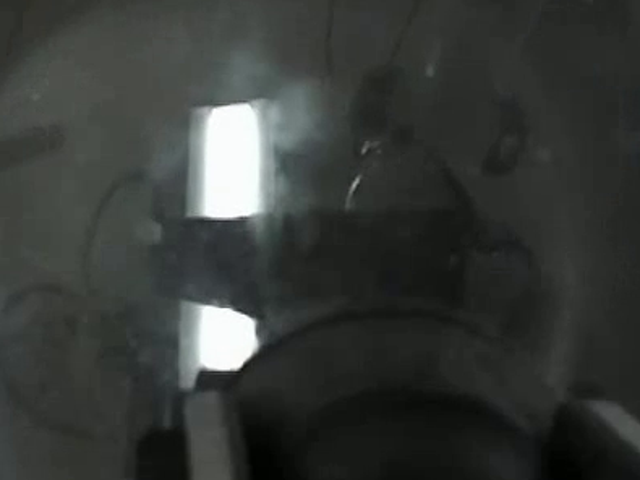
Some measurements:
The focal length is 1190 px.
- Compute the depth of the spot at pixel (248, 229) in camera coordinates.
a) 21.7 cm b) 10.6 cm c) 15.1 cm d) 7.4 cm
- a
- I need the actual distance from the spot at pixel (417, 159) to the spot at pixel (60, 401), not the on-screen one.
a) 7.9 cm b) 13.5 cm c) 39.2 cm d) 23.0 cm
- a
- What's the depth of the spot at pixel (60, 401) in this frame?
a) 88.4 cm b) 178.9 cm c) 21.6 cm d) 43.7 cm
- c
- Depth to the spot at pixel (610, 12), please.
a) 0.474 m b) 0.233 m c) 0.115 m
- b
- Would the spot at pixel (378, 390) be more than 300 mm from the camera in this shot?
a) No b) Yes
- a
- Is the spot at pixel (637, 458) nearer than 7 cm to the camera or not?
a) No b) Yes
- a
